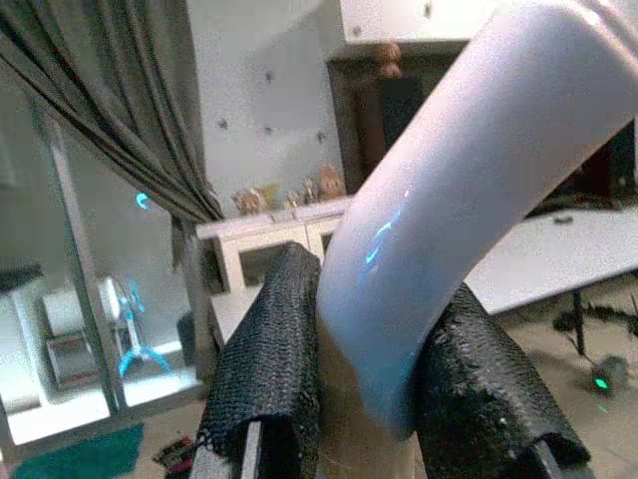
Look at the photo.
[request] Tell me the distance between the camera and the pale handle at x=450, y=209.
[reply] About 0.060 m.
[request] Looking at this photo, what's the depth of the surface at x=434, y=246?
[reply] Roughly 0.061 m.
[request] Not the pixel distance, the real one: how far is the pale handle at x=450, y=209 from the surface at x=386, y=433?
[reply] roughly 0.043 m
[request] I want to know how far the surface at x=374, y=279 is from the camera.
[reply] Depth: 0.063 m.
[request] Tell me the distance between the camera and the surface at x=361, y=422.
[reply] Its depth is about 0.073 m.
